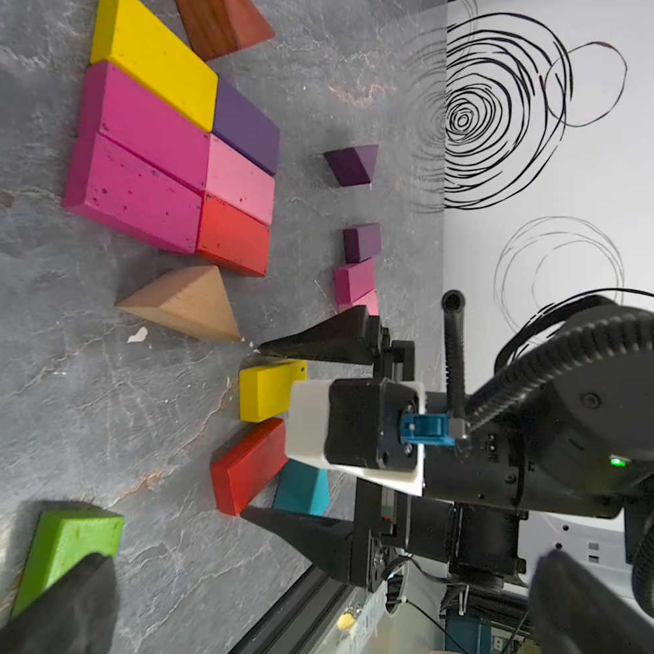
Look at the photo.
how far ahead of the gripper tips is the brown wedge at (217, 1) along its axis About 199 mm
The brown wedge at (217, 1) relative to the end effector axis, up/down, as seen from the wrist camera? 119 mm up
How far must I translate sideways so my jaws align with the brown wedge at (217, 1)? 51 mm to the left
